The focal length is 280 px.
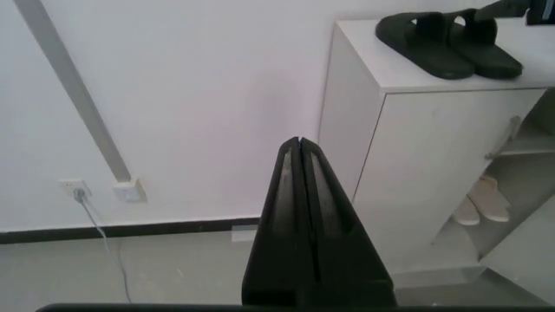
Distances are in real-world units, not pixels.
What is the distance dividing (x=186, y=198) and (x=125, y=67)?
1.335 feet

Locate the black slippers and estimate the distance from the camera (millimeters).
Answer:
(451, 39), 412 millimeters

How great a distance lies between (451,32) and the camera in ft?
1.408

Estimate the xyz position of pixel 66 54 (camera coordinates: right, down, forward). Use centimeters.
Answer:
(-38.9, -20.1, 52.7)

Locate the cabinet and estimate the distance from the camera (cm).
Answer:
(416, 156), 42.6 cm

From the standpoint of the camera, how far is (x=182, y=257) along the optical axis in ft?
2.920

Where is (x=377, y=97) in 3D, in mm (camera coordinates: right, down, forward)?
(129, -79, 350)

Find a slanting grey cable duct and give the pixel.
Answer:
(77, 95)

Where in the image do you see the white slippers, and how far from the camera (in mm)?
[484,199], 684 mm

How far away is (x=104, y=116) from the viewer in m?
0.623

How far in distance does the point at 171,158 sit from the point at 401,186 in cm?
53.8

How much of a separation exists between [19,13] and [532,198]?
1.055m

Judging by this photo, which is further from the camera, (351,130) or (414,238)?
(414,238)

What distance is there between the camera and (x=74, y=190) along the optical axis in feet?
2.513

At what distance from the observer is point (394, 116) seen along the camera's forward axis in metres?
0.365

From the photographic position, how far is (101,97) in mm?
592

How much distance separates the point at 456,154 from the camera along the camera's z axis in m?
0.435

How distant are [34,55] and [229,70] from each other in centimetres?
35.7

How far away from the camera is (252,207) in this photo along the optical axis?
35.03 inches

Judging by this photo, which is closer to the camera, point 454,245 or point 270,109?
point 270,109

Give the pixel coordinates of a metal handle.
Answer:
(512, 133)

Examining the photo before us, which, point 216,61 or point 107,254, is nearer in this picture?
point 216,61
